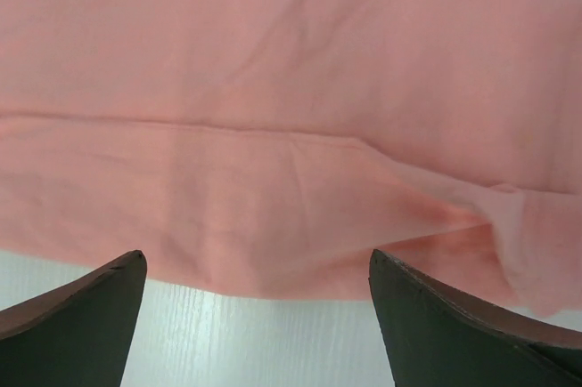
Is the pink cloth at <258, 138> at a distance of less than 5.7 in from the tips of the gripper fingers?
yes
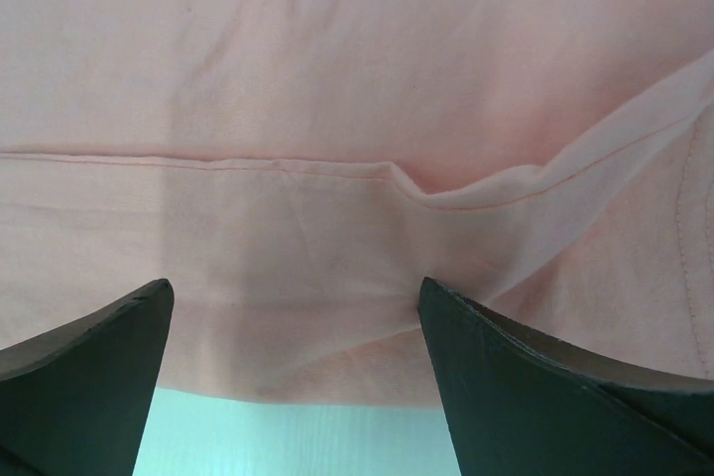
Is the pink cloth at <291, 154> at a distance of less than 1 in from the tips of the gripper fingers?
no
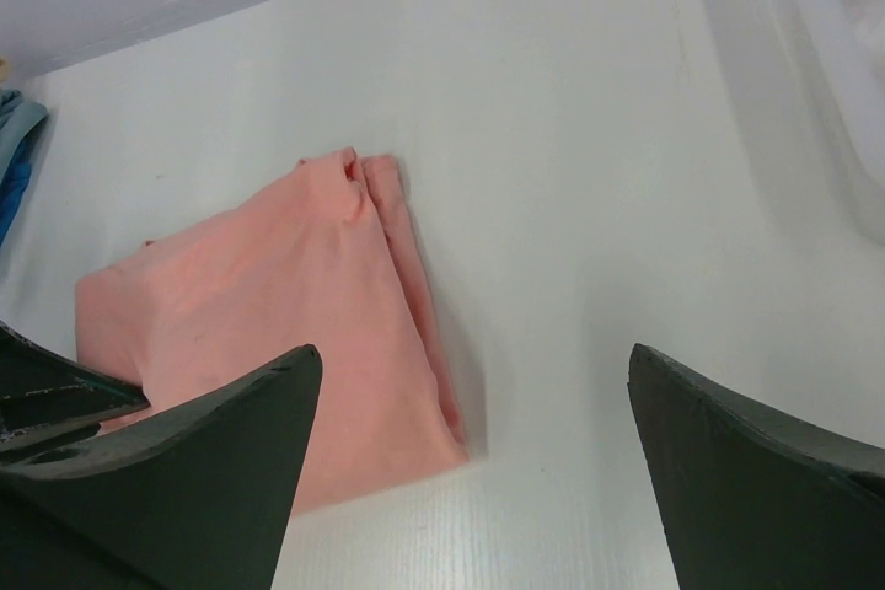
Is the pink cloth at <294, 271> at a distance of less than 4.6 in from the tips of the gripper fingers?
no
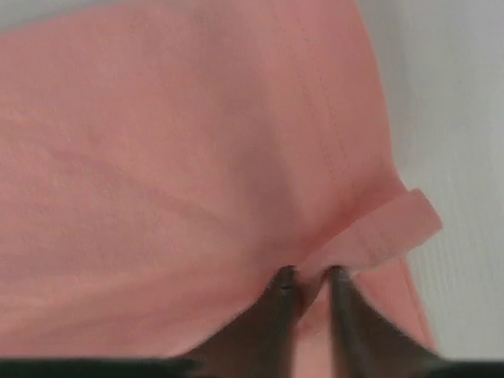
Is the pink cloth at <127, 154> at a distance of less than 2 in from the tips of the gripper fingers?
no
